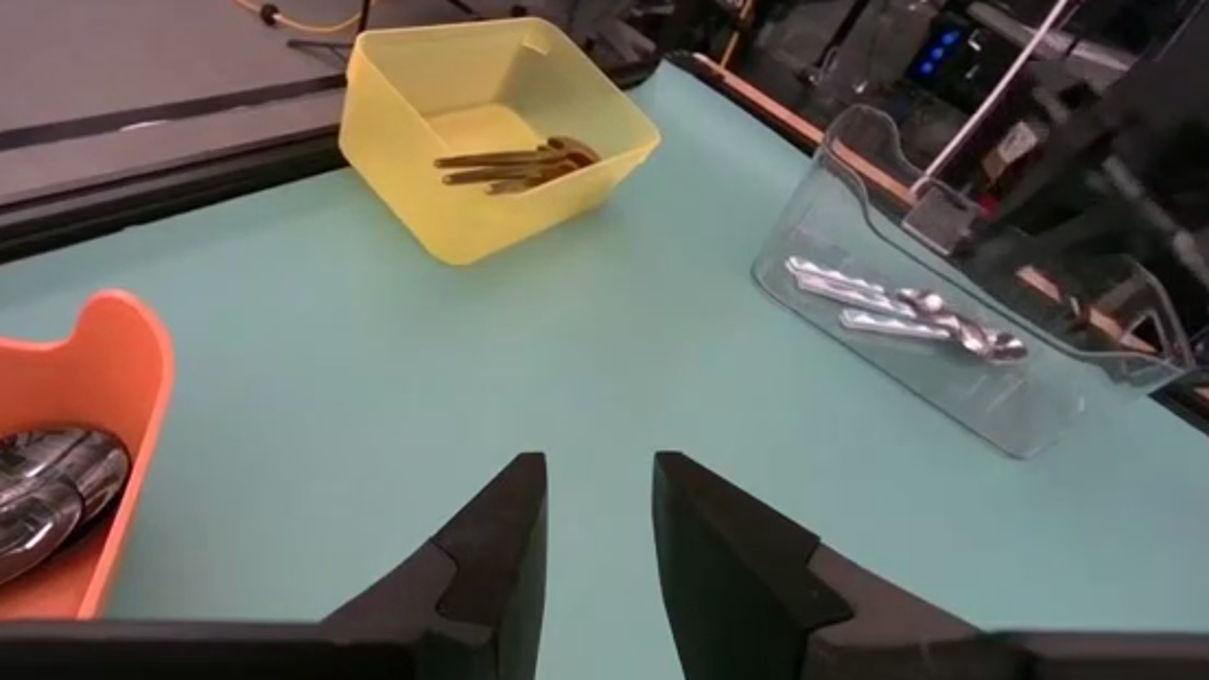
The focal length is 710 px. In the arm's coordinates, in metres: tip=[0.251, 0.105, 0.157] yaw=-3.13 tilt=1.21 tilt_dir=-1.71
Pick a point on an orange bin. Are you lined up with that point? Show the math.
Orange bin: at (121, 350)
Going straight down, the gripper lands: below the picture
Gap right in the picture ~ -0.108 m
Gap up in the picture ~ 0.093 m
Picture right, in the arm's axes = (cos(yaw), sin(yaw)) = (cos(-3.13), sin(-3.13)) = (-1.000, -0.012)
Picture up, in the arm's axes = (-sin(yaw), cos(yaw)) = (0.012, -1.000)
Move = gap right * picture right + gap up * picture up = -0.108 * (-1.000, -0.012) + 0.093 * (0.012, -1.000) = (0.109, -0.092) m
Goal = tip + move = (0.251, 0.105) + (0.109, -0.092) = (0.360, 0.013) m
Length of the move = sqrt(0.109**2 + (-0.092)**2) = 0.143 m
Lined up (within 0.02 m)? 0.143 >= 0.02, so no
